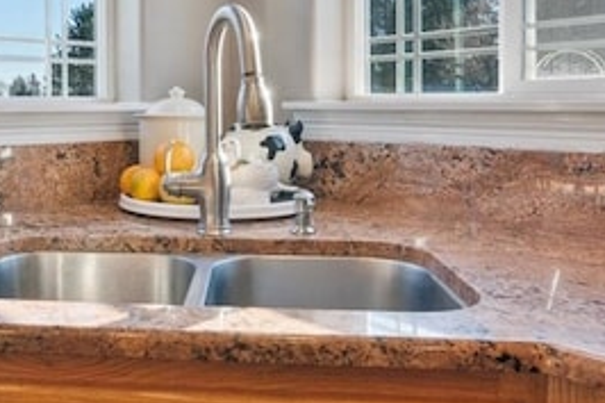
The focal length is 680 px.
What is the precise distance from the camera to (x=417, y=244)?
1.32 m

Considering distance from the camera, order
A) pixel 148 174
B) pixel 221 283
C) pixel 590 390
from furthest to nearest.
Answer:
pixel 148 174
pixel 221 283
pixel 590 390

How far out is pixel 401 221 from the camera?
1549 millimetres

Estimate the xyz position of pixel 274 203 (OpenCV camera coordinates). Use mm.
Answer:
(-71, 0, 1549)

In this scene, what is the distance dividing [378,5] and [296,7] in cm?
21

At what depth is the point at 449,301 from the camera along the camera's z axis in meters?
1.18

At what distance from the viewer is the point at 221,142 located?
147cm

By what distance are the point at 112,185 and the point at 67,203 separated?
0.45ft

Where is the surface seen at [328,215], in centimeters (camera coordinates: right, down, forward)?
(5, 2, 160)

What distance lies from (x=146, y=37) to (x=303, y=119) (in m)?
0.48

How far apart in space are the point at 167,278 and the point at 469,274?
0.55m

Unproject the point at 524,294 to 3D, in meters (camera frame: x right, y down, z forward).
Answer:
(0.28, 0.12, 1.02)

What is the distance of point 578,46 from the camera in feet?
5.00

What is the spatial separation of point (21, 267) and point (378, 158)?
0.87 m

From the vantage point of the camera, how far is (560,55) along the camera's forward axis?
1.55 metres

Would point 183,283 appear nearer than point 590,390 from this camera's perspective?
No

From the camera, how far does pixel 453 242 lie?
4.44 feet

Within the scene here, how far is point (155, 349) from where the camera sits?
31.9 inches

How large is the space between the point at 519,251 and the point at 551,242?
0.11m

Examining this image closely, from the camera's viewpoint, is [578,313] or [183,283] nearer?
[578,313]

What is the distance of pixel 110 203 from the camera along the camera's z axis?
1676mm

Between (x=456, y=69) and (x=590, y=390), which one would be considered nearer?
(x=590, y=390)

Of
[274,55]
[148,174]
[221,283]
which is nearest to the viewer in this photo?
[221,283]
